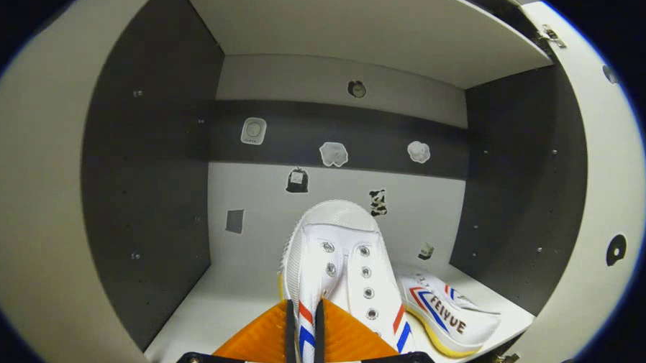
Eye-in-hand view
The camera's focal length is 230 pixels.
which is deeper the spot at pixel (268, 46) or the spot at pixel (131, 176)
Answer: The spot at pixel (268, 46)
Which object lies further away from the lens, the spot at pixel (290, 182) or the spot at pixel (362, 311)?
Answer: The spot at pixel (290, 182)
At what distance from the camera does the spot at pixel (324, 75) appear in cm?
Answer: 35.6 centimetres
